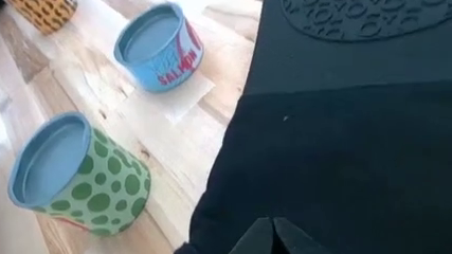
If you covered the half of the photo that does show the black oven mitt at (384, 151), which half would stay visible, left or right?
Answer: left
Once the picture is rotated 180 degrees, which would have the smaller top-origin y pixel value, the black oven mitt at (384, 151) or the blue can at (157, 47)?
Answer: the black oven mitt
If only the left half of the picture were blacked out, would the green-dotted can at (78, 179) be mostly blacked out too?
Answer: yes
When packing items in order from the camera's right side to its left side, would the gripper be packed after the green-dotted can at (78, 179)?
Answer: no
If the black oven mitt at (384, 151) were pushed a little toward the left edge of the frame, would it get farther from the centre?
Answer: no
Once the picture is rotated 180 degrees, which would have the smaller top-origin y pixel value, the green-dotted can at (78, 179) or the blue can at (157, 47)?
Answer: the green-dotted can
